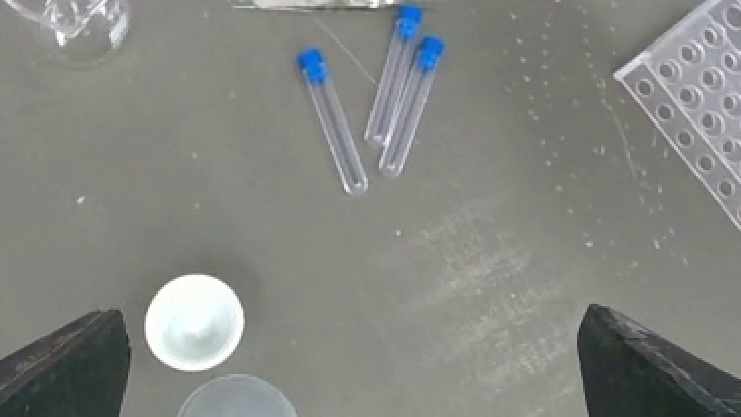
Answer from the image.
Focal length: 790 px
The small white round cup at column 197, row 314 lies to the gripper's left.
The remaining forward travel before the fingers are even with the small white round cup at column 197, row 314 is 5 inches.
